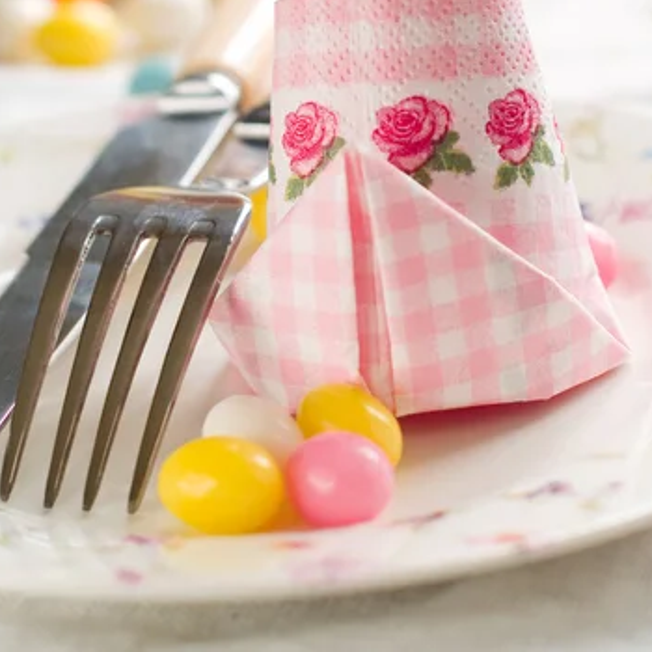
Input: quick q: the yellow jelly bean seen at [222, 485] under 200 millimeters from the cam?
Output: nope
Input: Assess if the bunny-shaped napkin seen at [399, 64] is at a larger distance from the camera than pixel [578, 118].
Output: nope
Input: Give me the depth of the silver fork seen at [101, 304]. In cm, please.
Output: 35.3 centimeters
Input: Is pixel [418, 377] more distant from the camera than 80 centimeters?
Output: nope
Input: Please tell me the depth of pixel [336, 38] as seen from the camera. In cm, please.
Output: 35.4 centimeters
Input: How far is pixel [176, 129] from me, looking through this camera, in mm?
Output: 418 millimeters
